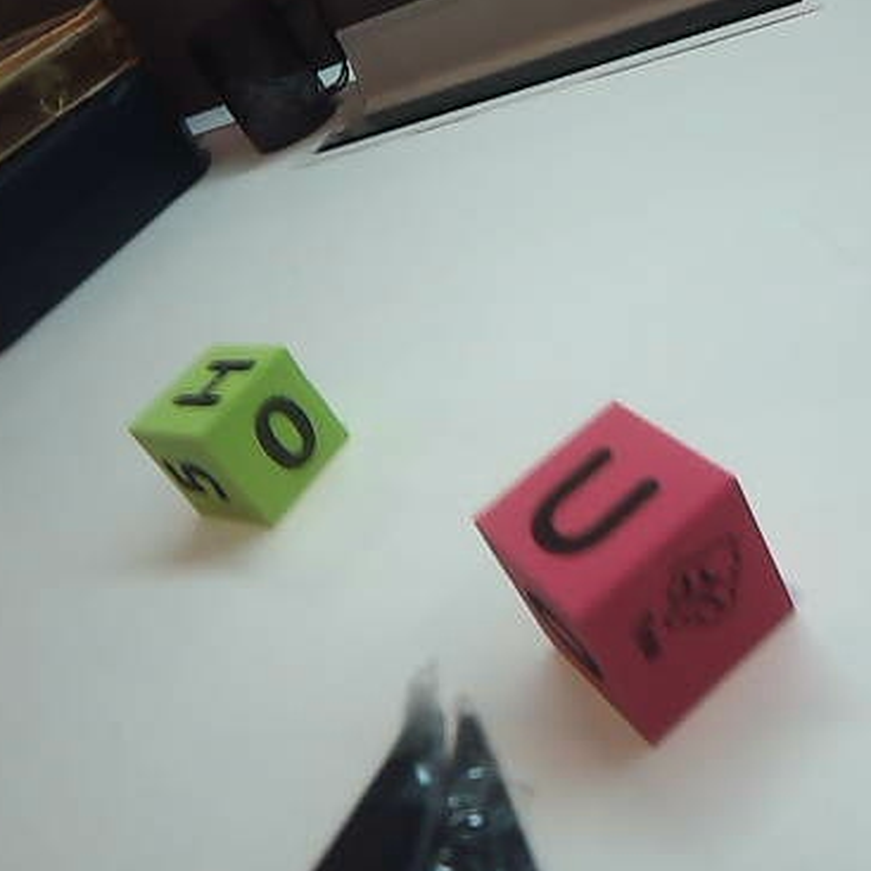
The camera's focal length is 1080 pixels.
fingers closest to the lime green block at (240, 430) or the pinkish-red block at (632, 547) = pinkish-red block
